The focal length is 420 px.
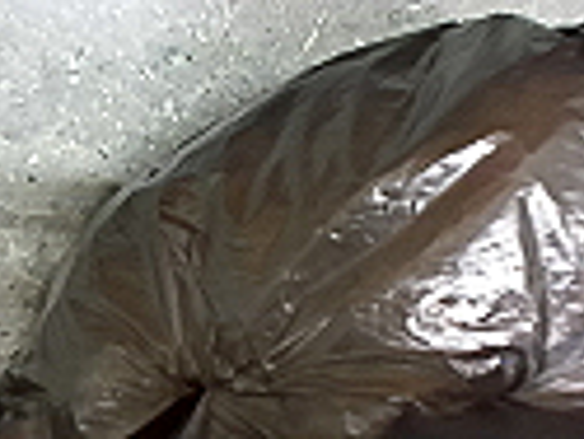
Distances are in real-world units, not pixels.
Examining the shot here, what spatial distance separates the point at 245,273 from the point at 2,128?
13.0cm

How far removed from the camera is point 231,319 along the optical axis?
0.121m

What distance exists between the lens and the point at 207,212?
132 mm

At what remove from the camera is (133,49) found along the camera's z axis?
0.190 m

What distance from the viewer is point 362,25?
10.74 inches

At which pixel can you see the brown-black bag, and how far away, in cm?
(348, 221), 12.0 cm

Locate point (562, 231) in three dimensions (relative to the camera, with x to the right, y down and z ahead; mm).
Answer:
(76, 3, 124)

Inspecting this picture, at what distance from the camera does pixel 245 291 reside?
0.396ft

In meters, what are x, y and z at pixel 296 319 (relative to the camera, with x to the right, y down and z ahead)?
(0.001, 0.028, 0.119)

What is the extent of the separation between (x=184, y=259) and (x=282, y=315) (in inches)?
1.37

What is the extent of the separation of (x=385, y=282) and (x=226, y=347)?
49 mm

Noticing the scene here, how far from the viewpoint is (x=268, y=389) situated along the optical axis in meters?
0.122

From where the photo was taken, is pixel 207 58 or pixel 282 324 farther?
pixel 207 58

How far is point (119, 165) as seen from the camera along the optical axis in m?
0.199

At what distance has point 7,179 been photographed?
6.99 inches

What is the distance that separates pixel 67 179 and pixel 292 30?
0.139 metres

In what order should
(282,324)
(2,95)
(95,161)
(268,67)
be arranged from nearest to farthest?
(282,324), (2,95), (95,161), (268,67)

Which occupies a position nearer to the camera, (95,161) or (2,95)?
(2,95)
